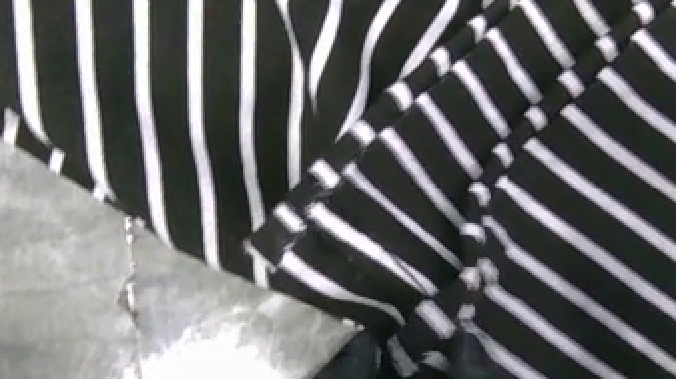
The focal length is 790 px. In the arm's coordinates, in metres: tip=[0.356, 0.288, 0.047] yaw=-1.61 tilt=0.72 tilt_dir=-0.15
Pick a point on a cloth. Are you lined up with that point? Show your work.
Cloth: pixel (615, 78)
Going straight down, the gripper lands at: (412, 340)
Error right in the image ≈ 0.042 m
Error up in the image ≈ 0.052 m
Image right, in the arm's axes = (cos(yaw), sin(yaw)) = (cos(-1.61), sin(-1.61)) = (-0.039, -0.999)
Image up, in the arm's axes = (-sin(yaw), cos(yaw)) = (0.999, -0.039)
Move = error right × image right + error up × image up = 0.042 × (-0.039, -0.999) + 0.052 × (0.999, -0.039) = (0.050, -0.044) m
New position = tip + move = (0.356, 0.288) + (0.050, -0.044) = (0.406, 0.244) m
Distance to move = √(0.050² + (-0.044)²) = 0.067 m
Lined up (within 0.02 m)? 0.067 ≥ 0.02, so no
